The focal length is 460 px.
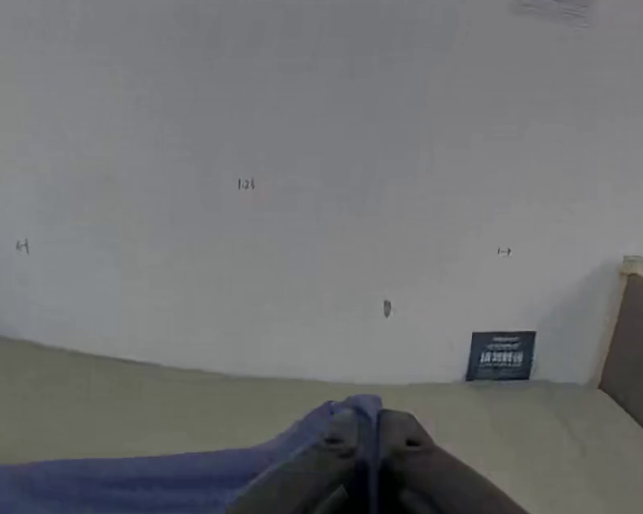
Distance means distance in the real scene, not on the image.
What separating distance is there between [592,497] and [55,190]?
1358 mm

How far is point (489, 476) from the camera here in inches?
30.64

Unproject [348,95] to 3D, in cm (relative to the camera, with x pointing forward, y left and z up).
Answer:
(95.3, -5.3, 34.8)

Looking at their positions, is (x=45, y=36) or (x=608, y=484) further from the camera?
(x=45, y=36)

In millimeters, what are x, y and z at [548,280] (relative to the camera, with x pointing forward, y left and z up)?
(1067, -568, -69)

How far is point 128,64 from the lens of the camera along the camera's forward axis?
37.41 inches

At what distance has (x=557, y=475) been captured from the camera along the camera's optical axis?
0.747 m

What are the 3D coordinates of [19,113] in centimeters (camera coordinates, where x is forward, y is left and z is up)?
(99.6, 79.0, 34.1)

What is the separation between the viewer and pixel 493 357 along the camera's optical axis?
1.131 metres

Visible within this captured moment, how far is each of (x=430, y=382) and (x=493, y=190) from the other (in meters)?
0.520

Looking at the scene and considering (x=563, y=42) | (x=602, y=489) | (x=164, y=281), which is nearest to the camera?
(x=602, y=489)

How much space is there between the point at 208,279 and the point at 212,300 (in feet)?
0.179

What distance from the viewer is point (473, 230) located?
1036 millimetres

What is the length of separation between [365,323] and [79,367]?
752 mm

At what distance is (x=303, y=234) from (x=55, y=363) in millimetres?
751

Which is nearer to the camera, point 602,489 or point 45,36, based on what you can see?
point 602,489

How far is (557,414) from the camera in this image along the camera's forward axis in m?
0.937

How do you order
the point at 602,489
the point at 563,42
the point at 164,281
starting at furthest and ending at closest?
1. the point at 164,281
2. the point at 563,42
3. the point at 602,489

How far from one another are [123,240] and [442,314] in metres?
0.804

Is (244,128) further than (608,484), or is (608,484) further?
(244,128)

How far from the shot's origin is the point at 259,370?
46.06 inches

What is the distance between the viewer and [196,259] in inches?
42.76

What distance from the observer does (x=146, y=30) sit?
3.029 feet
